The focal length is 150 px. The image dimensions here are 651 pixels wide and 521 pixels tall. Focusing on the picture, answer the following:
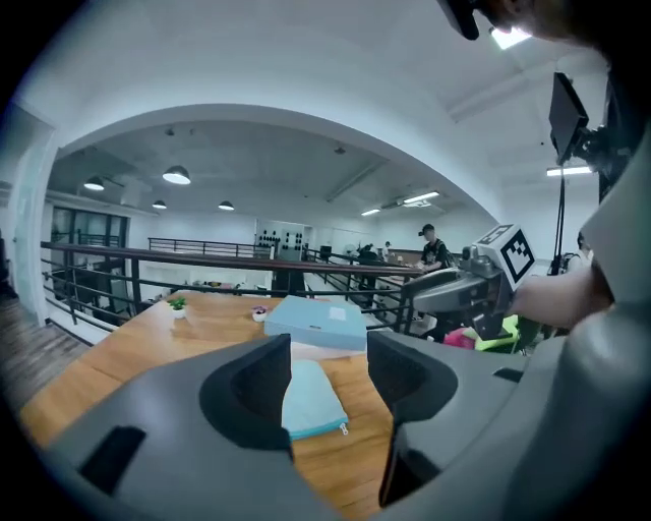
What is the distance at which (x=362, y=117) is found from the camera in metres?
1.05

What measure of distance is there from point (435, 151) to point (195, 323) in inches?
100.62

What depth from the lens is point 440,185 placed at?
5.458 feet

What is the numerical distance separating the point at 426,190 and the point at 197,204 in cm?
820.1

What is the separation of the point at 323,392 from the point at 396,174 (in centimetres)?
478.3

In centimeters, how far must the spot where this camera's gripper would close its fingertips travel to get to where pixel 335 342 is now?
37.1

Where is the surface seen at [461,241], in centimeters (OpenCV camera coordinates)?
(429.4, -56.7, 397.5)

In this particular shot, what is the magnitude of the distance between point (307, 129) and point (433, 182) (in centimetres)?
165.8

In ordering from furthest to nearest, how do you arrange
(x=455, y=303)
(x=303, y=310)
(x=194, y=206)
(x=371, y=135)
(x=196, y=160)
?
(x=194, y=206) > (x=196, y=160) > (x=371, y=135) > (x=303, y=310) > (x=455, y=303)

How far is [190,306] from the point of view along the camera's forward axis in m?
0.60

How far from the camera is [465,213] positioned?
3.80 m

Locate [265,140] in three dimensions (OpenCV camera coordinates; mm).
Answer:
(-1363, -2676, 2836)

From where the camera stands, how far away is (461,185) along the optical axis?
160.0 cm

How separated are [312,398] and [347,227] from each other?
6905mm

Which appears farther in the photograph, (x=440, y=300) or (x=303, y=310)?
(x=303, y=310)

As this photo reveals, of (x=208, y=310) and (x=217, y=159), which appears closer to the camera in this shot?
(x=208, y=310)

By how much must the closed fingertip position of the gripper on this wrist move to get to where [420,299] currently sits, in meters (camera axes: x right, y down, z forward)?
(0.114, -0.001, 0.069)

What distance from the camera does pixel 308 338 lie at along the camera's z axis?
43.0 cm

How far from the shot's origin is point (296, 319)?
47.2cm

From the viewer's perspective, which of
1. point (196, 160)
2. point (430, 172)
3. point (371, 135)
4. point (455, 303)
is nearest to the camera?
point (455, 303)

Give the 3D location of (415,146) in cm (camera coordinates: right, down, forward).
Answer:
(92.9, -118.7, 126.1)

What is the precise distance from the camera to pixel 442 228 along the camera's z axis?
178.72 inches

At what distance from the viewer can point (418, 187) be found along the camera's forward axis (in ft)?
13.80

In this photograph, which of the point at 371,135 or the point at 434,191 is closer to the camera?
the point at 371,135

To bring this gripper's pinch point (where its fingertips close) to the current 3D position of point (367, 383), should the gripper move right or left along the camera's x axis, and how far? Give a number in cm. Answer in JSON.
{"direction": "right", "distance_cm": 10.8}

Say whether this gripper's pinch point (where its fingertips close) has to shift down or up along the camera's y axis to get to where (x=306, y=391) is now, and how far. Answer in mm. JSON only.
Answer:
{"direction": "down", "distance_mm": 249}

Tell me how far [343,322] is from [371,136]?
145.4cm
